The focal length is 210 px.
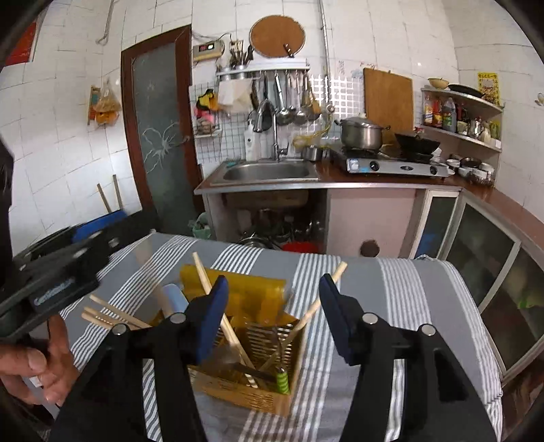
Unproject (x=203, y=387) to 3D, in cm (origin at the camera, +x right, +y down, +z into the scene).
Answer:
(-6.6, 15.6, 14.7)

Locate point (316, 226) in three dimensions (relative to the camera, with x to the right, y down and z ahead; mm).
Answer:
(263, 14, 1227)

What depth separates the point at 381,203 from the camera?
3.249 feet

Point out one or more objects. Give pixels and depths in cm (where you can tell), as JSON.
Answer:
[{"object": "yellow slotted caddy", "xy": [254, 358]}, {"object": "sink cabinet", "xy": [265, 177]}, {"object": "bench", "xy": [408, 306], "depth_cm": 29.4}]

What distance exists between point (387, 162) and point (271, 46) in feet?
3.40

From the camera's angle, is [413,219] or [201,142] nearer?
[413,219]

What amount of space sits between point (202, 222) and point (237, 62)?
3.707 feet

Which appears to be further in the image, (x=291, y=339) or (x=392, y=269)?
(x=392, y=269)

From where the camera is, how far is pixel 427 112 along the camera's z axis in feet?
3.64

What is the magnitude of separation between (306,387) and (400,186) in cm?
97.4

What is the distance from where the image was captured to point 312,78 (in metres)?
1.12

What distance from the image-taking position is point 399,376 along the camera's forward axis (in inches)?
7.47

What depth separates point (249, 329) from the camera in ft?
0.61

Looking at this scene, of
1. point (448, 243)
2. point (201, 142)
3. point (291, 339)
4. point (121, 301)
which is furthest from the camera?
point (201, 142)

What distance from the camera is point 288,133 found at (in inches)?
50.16

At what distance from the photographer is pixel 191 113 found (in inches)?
49.04

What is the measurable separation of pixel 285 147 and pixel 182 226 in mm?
1084

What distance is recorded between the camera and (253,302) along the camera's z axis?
17.7 cm
